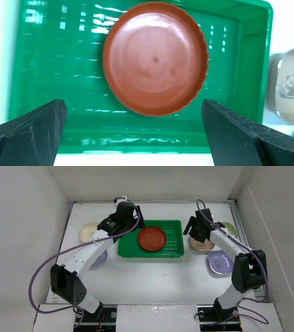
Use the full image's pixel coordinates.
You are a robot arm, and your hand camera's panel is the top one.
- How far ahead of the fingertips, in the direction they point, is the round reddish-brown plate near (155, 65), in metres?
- Roughly 0.169 metres
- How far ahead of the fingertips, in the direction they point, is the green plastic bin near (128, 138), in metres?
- Roughly 0.067 metres
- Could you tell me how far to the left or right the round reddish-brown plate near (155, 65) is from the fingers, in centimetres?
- Right by 2.8 centimetres
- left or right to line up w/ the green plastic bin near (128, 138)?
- Left
